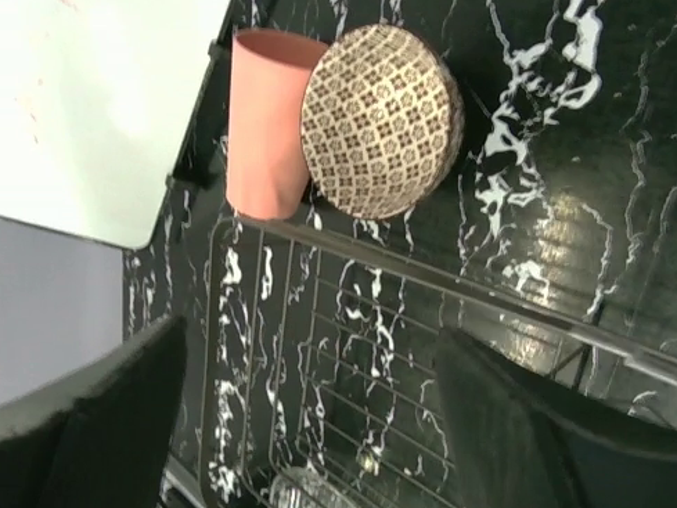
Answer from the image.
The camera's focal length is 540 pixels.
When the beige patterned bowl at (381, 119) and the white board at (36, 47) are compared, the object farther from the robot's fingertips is the white board.
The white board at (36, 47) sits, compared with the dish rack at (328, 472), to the left in the photo.
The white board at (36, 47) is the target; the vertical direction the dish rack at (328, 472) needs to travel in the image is up.
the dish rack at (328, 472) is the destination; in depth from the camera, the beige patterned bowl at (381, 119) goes farther
